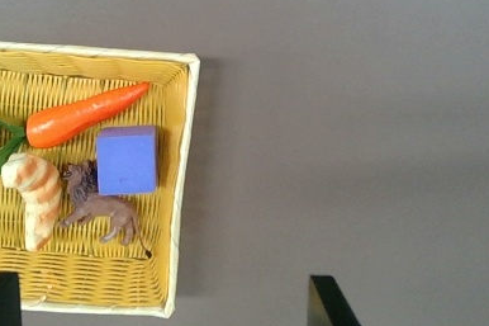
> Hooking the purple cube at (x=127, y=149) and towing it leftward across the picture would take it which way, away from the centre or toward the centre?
away from the centre
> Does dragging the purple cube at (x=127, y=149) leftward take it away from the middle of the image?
yes
